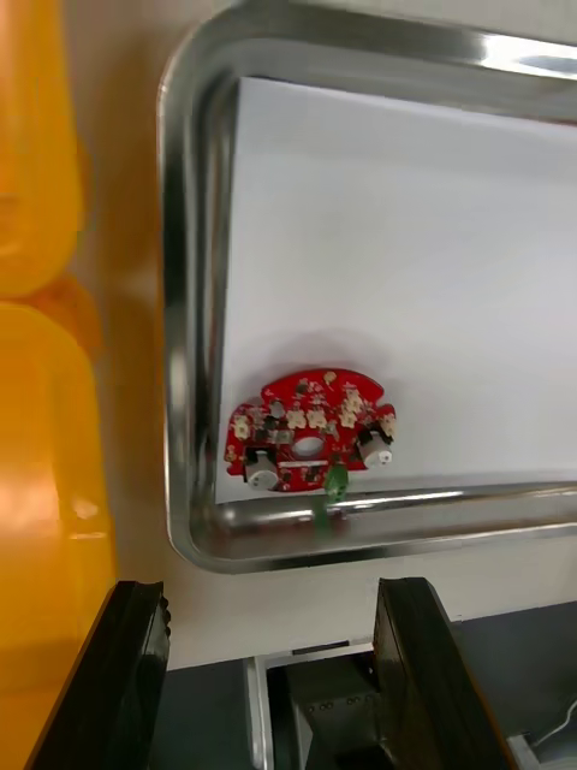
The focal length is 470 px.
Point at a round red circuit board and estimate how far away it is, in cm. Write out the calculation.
Pixel: (293, 431)
Edges: (226, 460), (377, 405)
Apparent size = sqrt((377 - 226)**2 + (460 - 405)**2) = 161 px
True size ~ 8.5 cm
Depth = focal length * true size / apparent size = 470 * 8.5 / 161 = 24.8 cm
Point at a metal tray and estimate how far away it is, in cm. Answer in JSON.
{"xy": [197, 102], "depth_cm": 16.3}
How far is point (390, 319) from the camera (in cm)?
24.1
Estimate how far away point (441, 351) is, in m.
0.257
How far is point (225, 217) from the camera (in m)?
0.200
